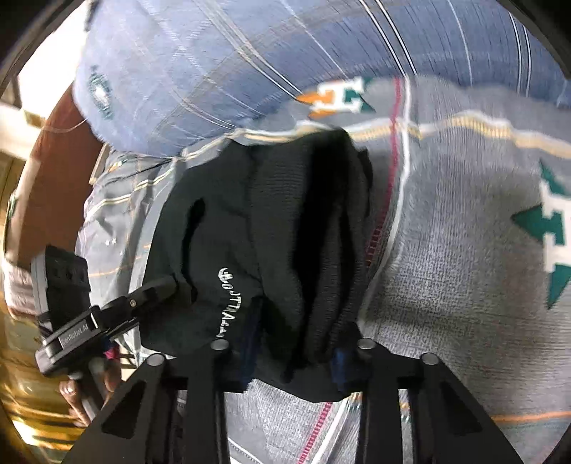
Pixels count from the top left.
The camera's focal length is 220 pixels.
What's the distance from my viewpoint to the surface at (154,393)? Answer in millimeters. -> 49mm.
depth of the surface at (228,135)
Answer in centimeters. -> 32.7cm.
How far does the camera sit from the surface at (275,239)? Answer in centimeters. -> 10.9cm.
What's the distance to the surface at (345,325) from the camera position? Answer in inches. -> 3.7in.
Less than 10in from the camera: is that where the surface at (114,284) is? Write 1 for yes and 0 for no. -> 0
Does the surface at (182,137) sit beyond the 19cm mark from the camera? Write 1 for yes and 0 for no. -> 1
